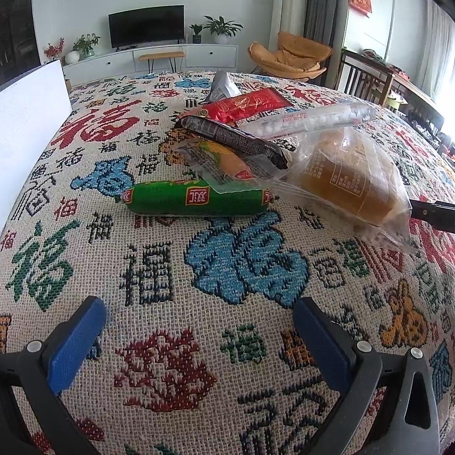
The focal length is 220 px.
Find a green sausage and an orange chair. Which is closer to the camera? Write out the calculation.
Green sausage: pixel (195, 201), depth ≈ 13.3 cm
Orange chair: pixel (292, 56), depth ≈ 148.0 cm
Comparison: 13.3 < 148.0
Closer: green sausage
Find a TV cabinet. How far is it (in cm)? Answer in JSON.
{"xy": [117, 63], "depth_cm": 184.6}
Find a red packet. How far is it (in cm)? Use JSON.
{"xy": [245, 106], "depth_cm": 20.9}
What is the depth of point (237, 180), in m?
0.137
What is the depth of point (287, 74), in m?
1.326
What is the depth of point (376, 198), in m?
0.106
